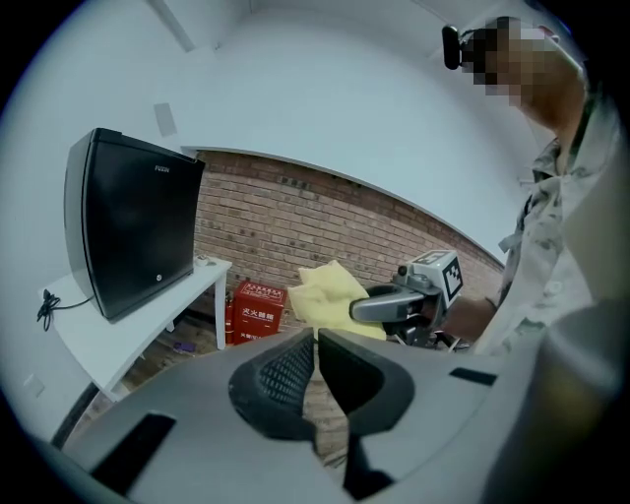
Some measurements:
how far away is the spot at (356,199) from the camera in this shot
Use millimetres.

1013

Could you estimate how far the spot at (422,320) is from the camera (millimetres)?

184

camera to the spot at (216,290) distance pls
Use millimetres.

806

The spot at (231,252) vs the spot at (420,331), which is nearer the lens?

spot at (420,331)

What's the distance to the spot at (246,212) from the camera position (millimetres)?

970

Work out how far the spot at (231,239) is from the camera's viewpoint. Use millimetres.

1007

